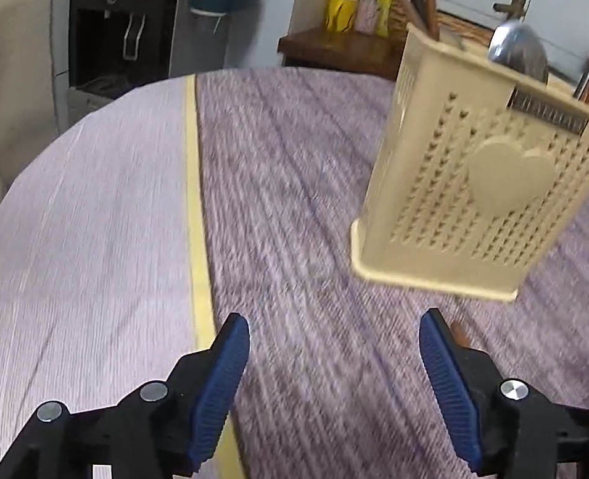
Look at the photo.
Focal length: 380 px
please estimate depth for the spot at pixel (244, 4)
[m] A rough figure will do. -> Somewhere near 0.68 meters.
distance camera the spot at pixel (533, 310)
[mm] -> It's 244 millimeters away.
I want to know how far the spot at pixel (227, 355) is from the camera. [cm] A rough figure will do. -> Its depth is about 10 centimeters.
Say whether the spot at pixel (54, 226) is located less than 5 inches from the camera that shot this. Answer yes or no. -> No
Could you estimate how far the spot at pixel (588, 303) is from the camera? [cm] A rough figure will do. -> I'd say 26 centimeters.
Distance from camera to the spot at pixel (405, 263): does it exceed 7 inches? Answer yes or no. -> Yes
